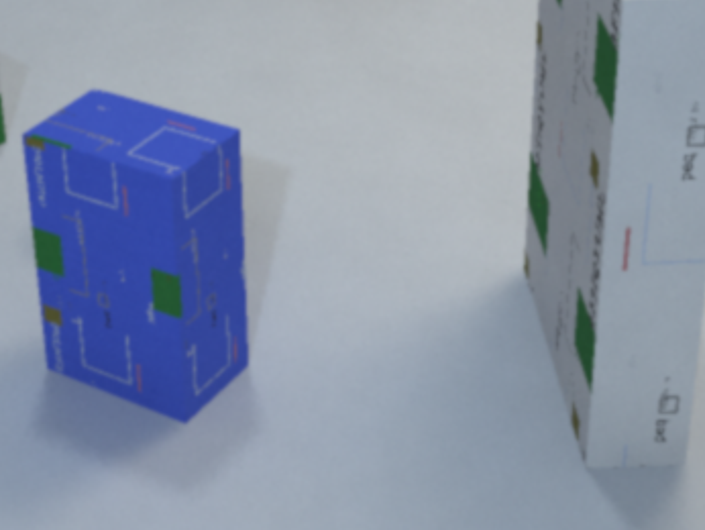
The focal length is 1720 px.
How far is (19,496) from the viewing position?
0.912 meters

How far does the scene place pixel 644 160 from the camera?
0.835m

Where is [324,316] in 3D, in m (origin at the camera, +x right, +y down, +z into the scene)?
(-0.017, 0.032, 1.054)

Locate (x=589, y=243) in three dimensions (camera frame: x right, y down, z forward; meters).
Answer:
(0.121, -0.011, 0.892)

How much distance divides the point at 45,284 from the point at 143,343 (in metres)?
0.070

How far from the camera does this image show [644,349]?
35.27 inches

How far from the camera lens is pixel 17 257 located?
43.67 inches

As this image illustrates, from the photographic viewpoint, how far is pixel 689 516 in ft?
2.971

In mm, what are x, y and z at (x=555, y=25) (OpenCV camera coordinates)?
(112, -132, 952)

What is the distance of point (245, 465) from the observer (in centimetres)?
93.5

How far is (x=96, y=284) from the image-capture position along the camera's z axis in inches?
37.30

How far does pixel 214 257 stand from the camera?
94.0cm

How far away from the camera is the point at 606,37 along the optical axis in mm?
827
